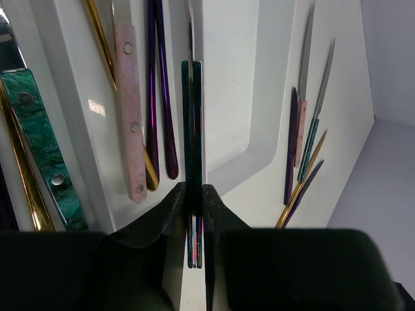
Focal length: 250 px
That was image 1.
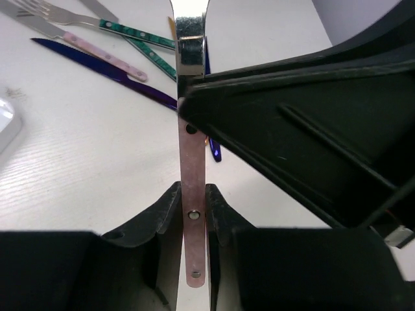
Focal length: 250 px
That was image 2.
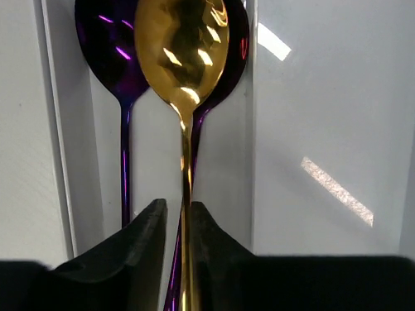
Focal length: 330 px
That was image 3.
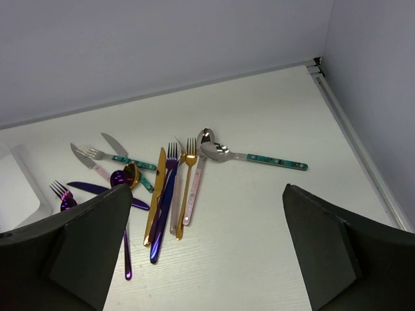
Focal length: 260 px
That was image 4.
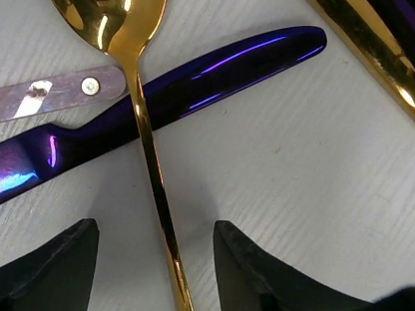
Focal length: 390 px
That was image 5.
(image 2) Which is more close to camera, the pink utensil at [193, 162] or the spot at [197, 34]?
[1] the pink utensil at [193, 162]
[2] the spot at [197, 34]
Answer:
2
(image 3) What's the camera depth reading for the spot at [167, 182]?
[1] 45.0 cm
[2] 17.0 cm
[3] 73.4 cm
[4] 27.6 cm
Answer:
2
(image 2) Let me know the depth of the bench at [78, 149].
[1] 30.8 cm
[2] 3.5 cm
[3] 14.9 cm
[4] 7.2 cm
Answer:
1
